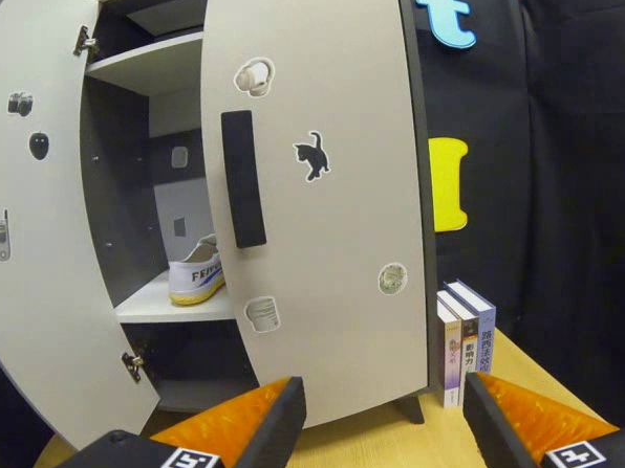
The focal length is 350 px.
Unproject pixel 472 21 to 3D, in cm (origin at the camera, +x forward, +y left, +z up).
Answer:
(81.2, -49.2, 82.6)

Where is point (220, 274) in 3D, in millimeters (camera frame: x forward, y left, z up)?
(508, 145, -72)

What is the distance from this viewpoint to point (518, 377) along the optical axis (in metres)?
0.595

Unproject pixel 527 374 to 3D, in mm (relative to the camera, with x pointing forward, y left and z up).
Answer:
(597, -484, -385)

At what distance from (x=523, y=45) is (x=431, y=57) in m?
0.440

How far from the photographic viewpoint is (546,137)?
2.721 feet

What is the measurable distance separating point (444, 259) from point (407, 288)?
554 mm

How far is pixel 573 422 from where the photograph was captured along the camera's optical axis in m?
0.068

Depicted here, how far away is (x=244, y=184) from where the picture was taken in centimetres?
34.3

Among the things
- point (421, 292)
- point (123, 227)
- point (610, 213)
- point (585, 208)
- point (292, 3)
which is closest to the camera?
point (292, 3)

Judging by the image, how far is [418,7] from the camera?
30.93 inches

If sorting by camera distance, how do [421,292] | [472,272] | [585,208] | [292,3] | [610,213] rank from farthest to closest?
[472,272] > [585,208] > [610,213] > [421,292] > [292,3]

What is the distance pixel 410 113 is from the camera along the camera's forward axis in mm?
389

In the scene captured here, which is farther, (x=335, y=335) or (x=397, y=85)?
(x=335, y=335)

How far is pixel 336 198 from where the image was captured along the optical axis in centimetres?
39.7

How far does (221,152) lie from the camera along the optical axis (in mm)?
357

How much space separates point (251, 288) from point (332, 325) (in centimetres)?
12.3

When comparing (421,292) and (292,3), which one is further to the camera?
(421,292)

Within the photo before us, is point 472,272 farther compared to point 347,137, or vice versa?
point 472,272

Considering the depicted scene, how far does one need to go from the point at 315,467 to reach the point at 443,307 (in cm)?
42.2

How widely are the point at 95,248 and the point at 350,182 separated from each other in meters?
0.413

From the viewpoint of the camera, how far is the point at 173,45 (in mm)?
407

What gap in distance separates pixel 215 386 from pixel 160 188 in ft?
1.562
